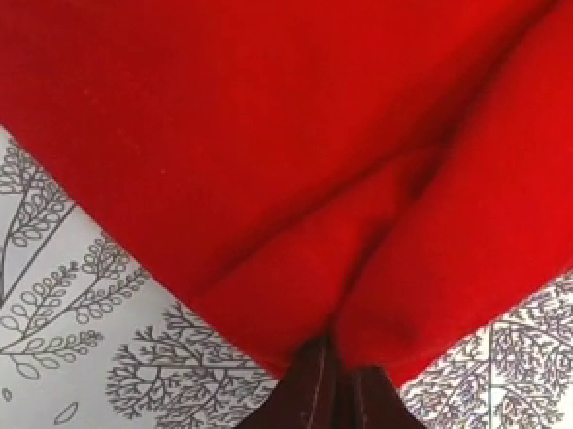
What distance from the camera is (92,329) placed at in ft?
0.46

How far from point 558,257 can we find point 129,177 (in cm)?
7.7

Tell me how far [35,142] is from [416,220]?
0.205 feet

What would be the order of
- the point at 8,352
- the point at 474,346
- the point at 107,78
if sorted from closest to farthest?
the point at 107,78, the point at 8,352, the point at 474,346

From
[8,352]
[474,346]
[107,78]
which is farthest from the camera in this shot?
[474,346]

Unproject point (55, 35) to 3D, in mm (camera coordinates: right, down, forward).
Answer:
(-33, -25, 114)

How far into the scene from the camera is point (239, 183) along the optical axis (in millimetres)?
130

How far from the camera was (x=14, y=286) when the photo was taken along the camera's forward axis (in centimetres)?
13.3

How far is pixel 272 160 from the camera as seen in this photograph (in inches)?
5.06

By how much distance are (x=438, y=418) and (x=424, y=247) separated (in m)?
0.06

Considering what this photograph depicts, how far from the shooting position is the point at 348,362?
0.13 metres

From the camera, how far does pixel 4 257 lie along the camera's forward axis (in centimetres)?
13.0

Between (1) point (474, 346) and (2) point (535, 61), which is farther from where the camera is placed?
(1) point (474, 346)

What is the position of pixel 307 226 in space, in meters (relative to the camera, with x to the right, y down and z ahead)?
(0.004, 0.002, 0.132)

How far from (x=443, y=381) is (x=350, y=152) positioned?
6.5 centimetres

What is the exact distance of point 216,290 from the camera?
0.14m

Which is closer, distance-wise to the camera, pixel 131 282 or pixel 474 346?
pixel 131 282

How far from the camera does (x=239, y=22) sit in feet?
0.39

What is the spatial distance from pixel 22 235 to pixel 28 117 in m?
0.02

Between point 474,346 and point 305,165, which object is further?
point 474,346

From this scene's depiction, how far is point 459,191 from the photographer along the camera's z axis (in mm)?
127

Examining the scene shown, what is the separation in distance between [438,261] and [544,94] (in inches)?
1.30

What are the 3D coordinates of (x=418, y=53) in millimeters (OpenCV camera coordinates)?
(21, -26, 122)
